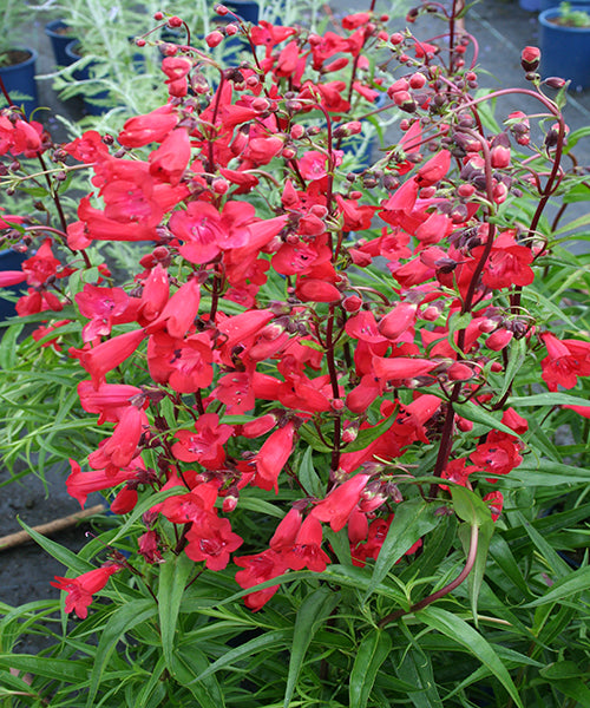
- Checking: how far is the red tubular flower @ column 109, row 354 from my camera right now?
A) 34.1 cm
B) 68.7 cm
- B
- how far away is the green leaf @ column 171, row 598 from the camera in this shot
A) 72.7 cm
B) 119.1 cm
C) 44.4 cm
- A
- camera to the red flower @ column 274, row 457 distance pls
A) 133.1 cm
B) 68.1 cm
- B
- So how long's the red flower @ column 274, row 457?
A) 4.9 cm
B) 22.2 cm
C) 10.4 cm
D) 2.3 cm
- A
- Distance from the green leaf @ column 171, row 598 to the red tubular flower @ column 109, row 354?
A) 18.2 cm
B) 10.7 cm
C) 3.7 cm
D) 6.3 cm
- A
